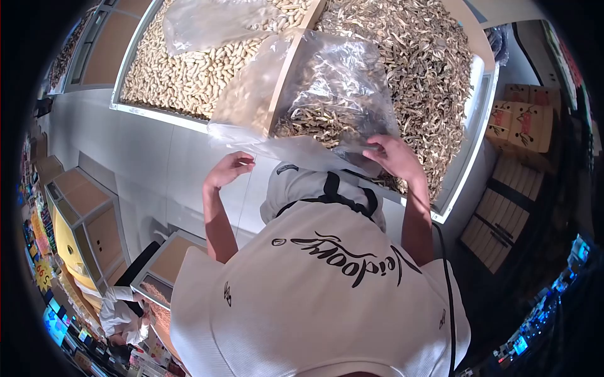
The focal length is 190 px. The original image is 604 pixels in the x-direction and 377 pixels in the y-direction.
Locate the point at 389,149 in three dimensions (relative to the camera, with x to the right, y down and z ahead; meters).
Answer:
(0.154, -0.104, 0.356)

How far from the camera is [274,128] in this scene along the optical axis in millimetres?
485

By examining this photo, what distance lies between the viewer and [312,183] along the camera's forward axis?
443 mm

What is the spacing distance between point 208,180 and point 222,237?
137mm

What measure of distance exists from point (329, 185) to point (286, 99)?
0.26 meters

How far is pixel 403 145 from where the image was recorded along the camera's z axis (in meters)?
0.35

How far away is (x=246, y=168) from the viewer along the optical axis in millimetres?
466

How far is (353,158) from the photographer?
0.59m

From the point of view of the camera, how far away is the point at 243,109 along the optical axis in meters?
0.51

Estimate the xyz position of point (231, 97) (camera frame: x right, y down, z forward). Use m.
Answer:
(-0.251, -0.317, 0.491)

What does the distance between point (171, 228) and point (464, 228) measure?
3540 mm

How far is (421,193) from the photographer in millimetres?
344

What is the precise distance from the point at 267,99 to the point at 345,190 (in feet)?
1.12

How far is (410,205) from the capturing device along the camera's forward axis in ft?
1.24

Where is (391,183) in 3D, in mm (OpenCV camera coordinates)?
(272, -60, 630)

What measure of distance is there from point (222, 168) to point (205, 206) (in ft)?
0.32

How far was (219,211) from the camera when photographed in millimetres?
418
